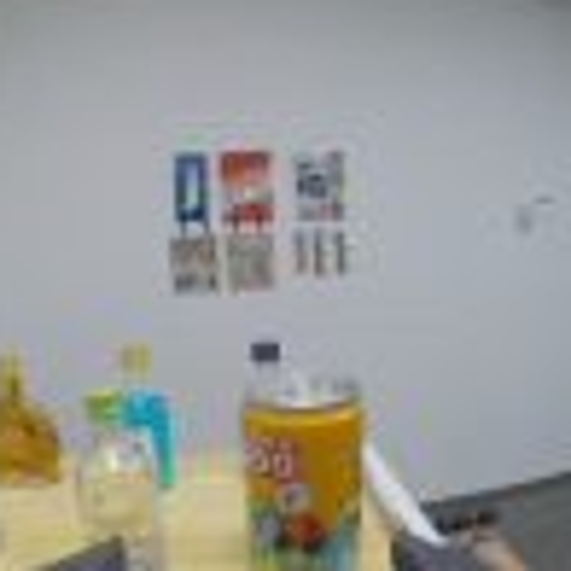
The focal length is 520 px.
Measured in 3D, the distance from the printed label at column 300, row 486 to the point at column 67, row 480 is 0.2 metres.
The printed label at column 300, row 486 sits 0.2 metres from the camera.
The distance between the camera and the blue bottle at column 142, row 422 comes out to 0.3 metres.
Between the top shelf at column 189, row 556 and the amber bottle at column 20, row 422, the one lying at greater depth is the amber bottle.
